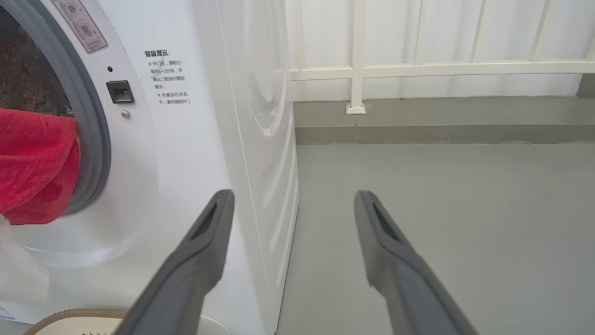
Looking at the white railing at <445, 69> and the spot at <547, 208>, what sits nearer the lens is the spot at <547, 208>.
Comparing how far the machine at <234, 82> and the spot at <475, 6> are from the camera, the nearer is the machine at <234, 82>.
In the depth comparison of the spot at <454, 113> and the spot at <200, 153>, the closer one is the spot at <200, 153>.
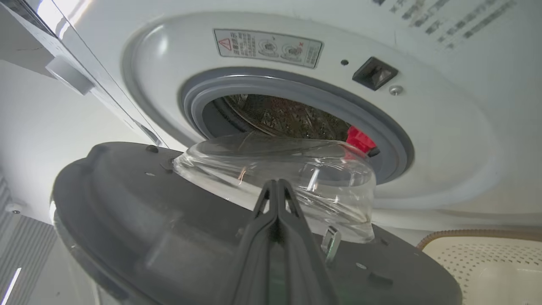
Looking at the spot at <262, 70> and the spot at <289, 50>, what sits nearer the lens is the spot at <289, 50>.
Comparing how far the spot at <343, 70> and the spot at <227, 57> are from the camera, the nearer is the spot at <343, 70>.
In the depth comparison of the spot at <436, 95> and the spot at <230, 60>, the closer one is the spot at <436, 95>.
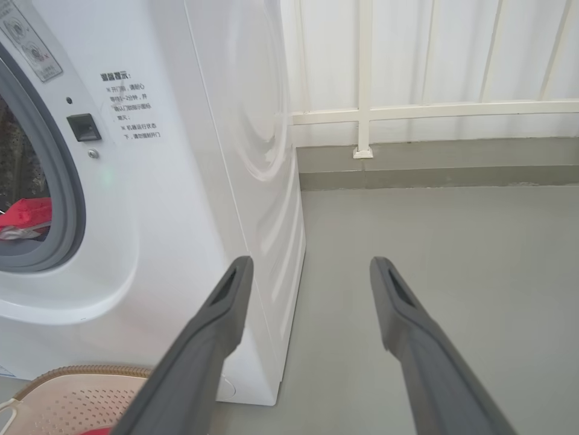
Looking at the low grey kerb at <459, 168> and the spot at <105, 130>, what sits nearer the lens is the spot at <105, 130>.
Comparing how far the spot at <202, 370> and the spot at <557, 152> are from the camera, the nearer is the spot at <202, 370>.
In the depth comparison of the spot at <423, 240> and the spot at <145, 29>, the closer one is the spot at <145, 29>.
